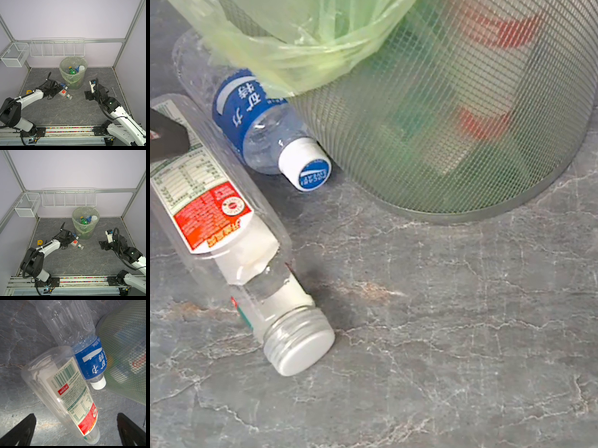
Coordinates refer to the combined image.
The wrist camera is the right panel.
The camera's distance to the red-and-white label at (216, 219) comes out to 355 mm.
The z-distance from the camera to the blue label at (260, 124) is 388 mm.
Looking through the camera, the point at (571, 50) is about 262 mm away.
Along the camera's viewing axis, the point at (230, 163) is 389 mm out.
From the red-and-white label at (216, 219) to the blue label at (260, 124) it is 74 mm.
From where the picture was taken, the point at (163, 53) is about 550 mm away.
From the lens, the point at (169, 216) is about 367 mm away.
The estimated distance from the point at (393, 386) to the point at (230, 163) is 184 mm.
